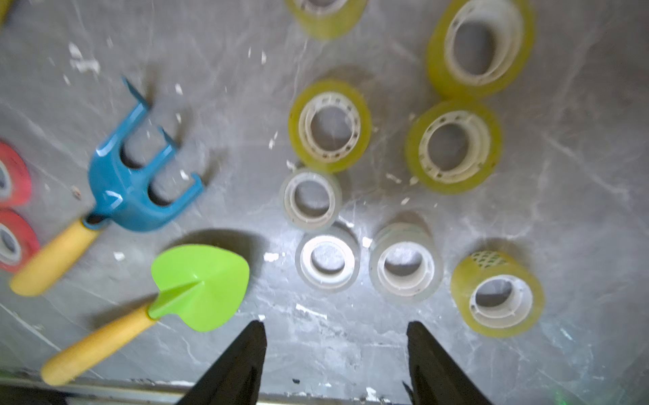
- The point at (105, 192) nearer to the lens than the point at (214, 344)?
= yes
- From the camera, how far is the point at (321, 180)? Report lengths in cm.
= 15.1
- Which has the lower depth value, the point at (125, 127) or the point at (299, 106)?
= point at (299, 106)
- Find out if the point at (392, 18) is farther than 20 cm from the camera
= no
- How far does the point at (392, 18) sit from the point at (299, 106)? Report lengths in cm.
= 7.1
